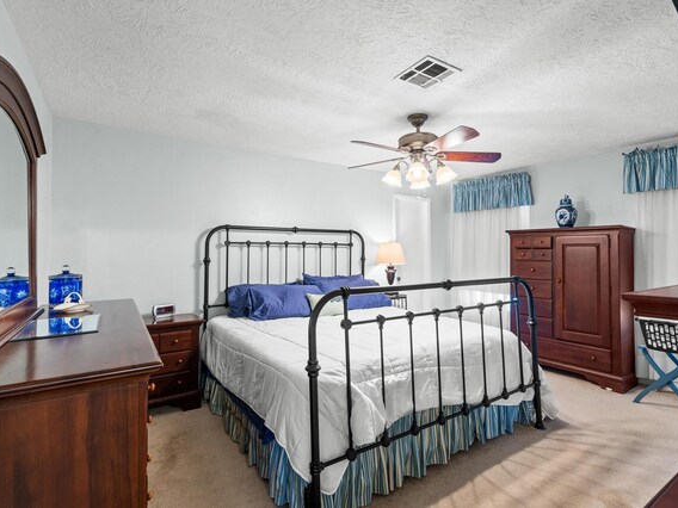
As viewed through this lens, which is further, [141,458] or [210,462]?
[210,462]

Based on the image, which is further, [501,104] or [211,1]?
[501,104]

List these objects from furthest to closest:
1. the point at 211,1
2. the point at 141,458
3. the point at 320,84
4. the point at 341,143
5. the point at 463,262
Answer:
the point at 463,262
the point at 341,143
the point at 320,84
the point at 211,1
the point at 141,458

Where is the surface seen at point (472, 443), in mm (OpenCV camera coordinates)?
(871, 1237, 2443)

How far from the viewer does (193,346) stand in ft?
10.4

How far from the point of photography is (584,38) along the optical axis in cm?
191

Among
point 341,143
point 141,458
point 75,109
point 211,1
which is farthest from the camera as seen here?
point 341,143

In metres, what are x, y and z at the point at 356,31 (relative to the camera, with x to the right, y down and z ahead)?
(0.09, -1.12, 1.87)

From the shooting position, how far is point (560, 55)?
2.07m

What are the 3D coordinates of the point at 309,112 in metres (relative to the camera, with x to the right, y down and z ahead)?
(-0.23, -1.11, 2.92)

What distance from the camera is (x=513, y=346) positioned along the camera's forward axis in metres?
2.62

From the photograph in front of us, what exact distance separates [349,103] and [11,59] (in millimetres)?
1898

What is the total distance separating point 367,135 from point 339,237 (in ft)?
4.75

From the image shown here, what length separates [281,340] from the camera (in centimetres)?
255

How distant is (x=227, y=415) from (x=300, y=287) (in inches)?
52.5

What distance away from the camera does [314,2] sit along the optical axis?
1.67 m

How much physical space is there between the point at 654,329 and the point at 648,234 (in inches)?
44.8

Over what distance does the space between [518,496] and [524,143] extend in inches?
121

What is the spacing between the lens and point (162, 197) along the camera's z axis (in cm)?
350

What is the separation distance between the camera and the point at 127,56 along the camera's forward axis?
7.05 ft

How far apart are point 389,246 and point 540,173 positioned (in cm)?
202

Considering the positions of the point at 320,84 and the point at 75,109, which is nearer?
the point at 320,84

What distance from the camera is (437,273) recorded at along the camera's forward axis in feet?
17.9
